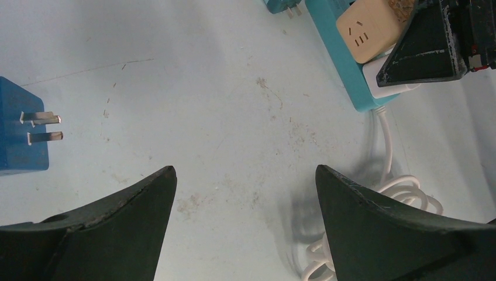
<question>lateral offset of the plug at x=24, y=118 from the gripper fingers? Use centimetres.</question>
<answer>Left by 15.5 centimetres</answer>
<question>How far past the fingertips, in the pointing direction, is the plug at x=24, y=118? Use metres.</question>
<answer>0.042 metres</answer>
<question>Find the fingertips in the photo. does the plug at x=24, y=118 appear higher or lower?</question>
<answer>Higher</answer>
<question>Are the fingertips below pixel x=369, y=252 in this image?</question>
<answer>No</answer>
